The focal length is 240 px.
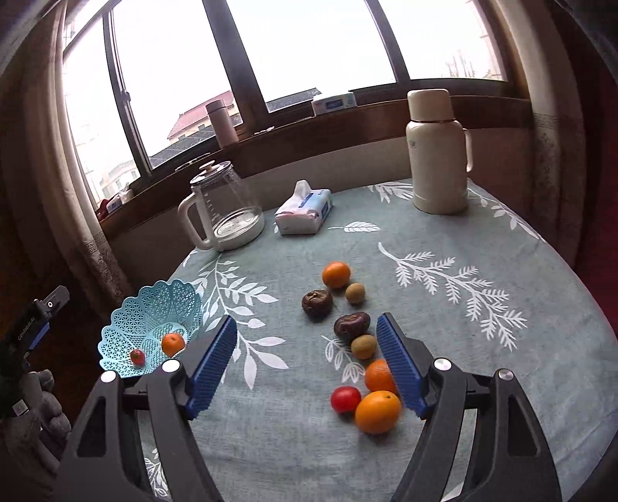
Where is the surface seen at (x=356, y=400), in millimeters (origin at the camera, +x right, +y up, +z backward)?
(45, -133, -184)

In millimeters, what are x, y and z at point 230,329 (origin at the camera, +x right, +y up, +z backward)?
(-36, -35, -104)

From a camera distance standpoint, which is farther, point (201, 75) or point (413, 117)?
point (201, 75)

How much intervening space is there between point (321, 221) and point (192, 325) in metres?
0.33

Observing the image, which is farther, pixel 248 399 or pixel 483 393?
pixel 248 399

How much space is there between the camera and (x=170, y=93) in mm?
666

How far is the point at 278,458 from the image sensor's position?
16.1 cm

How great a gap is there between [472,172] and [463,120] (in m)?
0.18

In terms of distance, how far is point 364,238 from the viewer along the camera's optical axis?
0.41m

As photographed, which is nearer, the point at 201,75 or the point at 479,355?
the point at 479,355

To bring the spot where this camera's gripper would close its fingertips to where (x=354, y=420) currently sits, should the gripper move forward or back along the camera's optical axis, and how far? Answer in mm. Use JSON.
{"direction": "forward", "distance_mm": 50}

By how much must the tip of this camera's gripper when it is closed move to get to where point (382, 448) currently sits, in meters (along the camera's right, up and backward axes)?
(0.064, -0.129, -0.017)

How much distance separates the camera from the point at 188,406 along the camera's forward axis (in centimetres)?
5.6

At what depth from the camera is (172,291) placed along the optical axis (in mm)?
387

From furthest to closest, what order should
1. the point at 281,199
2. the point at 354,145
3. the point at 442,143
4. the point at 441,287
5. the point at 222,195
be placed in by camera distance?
the point at 281,199 > the point at 354,145 > the point at 222,195 > the point at 442,143 > the point at 441,287

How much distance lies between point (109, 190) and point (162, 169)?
385 millimetres

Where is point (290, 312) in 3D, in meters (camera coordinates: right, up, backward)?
(-0.023, -0.082, -0.329)

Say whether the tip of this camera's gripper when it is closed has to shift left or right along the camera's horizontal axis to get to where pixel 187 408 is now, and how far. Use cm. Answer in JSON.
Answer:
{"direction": "left", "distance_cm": 3.8}

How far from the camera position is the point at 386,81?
25.37 inches

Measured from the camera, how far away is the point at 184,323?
1.190ft

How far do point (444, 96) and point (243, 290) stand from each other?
0.51 metres

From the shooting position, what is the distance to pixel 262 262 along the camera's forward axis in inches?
17.62

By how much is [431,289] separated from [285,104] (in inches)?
30.08

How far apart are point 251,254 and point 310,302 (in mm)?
228

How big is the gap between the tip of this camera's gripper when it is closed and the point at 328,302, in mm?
182

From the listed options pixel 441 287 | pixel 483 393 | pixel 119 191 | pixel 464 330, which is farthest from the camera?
pixel 119 191

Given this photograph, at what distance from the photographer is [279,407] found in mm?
211
